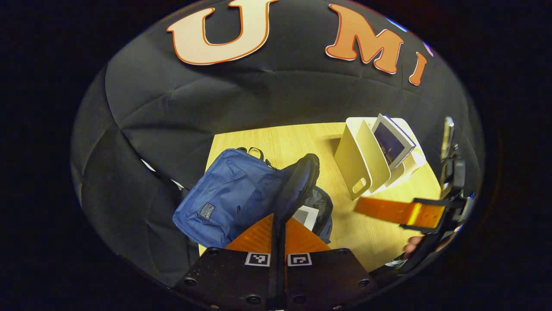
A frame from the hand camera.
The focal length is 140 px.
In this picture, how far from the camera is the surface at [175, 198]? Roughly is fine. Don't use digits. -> fifty-five centimetres
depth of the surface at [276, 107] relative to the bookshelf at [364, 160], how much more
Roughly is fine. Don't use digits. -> nineteen centimetres
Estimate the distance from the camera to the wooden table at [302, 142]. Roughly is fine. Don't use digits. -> fifty-nine centimetres
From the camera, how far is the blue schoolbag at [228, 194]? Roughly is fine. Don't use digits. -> thirty-three centimetres
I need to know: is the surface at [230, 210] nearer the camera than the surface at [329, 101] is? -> yes
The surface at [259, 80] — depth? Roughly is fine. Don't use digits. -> thirty-nine centimetres
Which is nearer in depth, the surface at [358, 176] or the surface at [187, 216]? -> the surface at [187, 216]
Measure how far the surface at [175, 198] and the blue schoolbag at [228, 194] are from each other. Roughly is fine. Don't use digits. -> forty-eight centimetres
